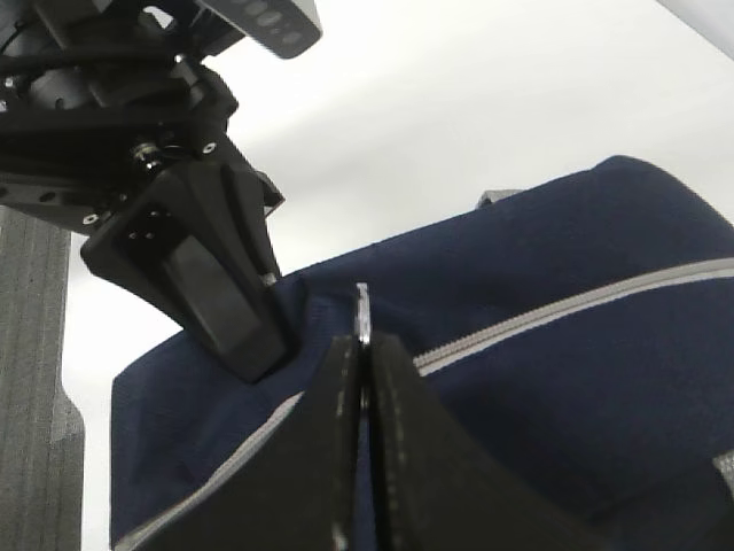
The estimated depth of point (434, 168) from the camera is 20.0 in.
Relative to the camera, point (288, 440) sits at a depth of 3.1 in.
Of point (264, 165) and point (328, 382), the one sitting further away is point (264, 165).
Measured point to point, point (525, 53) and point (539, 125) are 4.1 in apart.
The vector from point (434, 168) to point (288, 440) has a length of 17.6 in.
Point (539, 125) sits 19.7 in from the camera.
